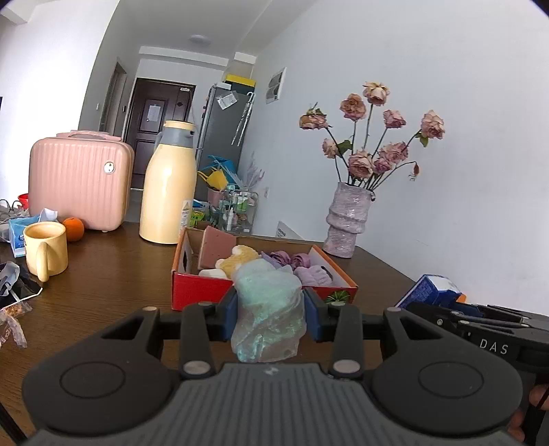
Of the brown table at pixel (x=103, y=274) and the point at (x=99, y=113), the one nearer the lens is the brown table at pixel (x=103, y=274).
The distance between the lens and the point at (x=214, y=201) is 2.75 m.
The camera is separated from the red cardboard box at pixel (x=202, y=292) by 0.37 m.
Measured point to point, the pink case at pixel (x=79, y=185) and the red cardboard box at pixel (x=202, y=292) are 0.44 m apart.
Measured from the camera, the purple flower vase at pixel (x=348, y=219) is 0.79 m away.
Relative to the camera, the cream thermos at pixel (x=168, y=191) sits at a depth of 0.58 m.
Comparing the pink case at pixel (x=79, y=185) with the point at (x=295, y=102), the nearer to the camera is the pink case at pixel (x=79, y=185).
